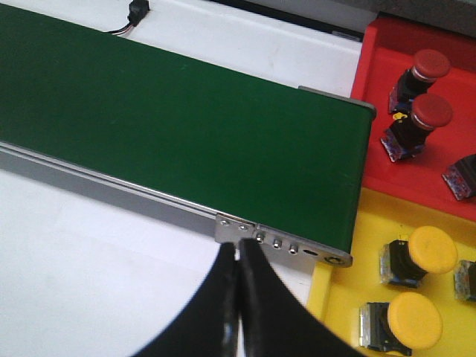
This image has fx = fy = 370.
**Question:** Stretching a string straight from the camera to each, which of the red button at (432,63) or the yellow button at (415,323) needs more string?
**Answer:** The red button.

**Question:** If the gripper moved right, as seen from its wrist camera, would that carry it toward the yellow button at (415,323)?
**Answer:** Yes.

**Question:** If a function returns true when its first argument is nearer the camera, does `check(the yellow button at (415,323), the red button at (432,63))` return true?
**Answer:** Yes.

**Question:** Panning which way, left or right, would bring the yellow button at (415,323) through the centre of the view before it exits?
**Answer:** Right.

